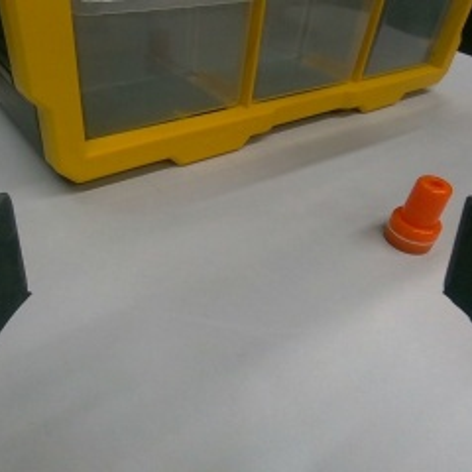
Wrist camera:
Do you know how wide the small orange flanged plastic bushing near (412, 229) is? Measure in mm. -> It measures about 22 mm.
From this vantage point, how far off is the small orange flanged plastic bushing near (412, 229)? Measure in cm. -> About 21.9 cm from the camera.
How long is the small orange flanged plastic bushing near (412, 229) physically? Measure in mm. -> It comes to about 40 mm.
